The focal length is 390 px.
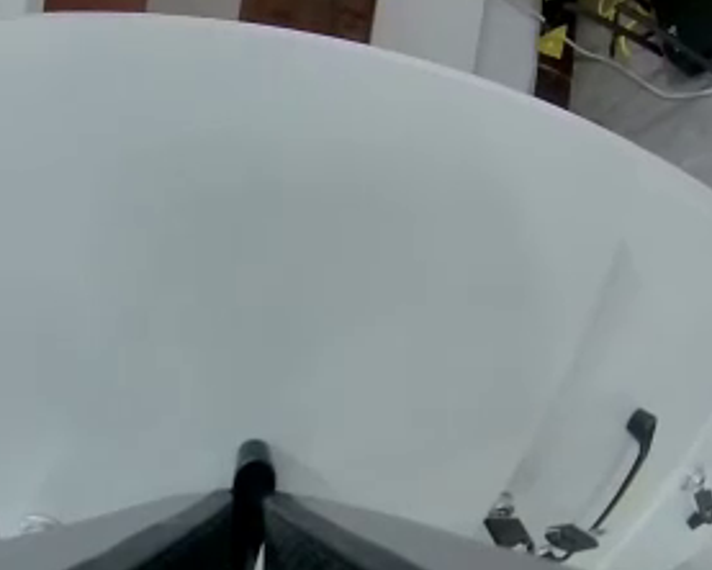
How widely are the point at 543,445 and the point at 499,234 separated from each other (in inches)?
4.61

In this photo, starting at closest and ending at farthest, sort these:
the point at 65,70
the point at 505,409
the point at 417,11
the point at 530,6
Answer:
1. the point at 65,70
2. the point at 505,409
3. the point at 417,11
4. the point at 530,6

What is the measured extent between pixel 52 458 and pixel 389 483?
100 mm

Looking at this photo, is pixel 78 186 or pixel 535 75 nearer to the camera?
pixel 78 186

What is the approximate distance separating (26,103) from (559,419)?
0.210 meters

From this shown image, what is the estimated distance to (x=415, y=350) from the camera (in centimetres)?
10.0

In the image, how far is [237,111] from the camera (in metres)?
0.072

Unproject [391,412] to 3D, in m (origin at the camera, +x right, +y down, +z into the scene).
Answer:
(0.010, 0.034, 0.103)

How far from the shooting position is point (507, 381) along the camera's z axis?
4.41 inches

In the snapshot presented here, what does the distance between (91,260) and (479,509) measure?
0.144 meters

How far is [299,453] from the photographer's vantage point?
0.327ft

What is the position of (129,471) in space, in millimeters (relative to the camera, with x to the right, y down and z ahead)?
(-61, 53, 89)

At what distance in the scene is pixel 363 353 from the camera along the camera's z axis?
9.5 centimetres

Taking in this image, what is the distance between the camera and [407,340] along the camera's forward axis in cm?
9.8

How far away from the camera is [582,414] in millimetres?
166

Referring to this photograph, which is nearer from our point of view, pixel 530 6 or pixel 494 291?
pixel 494 291

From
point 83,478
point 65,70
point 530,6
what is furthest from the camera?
point 530,6

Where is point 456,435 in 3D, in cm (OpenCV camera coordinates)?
(3.1, 4.3, 11.2)

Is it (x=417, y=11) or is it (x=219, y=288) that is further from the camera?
(x=417, y=11)

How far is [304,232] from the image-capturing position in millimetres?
83

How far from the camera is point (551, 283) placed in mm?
106
